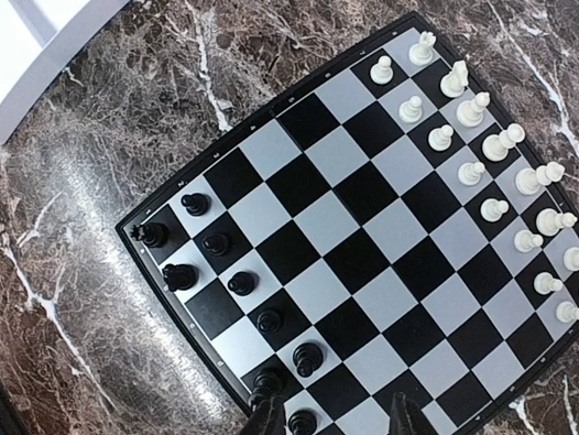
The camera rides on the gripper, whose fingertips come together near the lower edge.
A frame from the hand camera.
[INFO] left-right and up-down from the tool axis to the black pawn at pixel x=304, y=422: 0.9 inches to the left; 4.9 inches down.
[INFO] jaw tips to the board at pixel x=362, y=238 forward along the gripper's pointing direction: 6.1 inches.
[INFO] lateral move to align with the board: 0.6 inches to the right.
[INFO] TCP to the black pawn at pixel x=304, y=422 along tool axis: 3.3 inches.
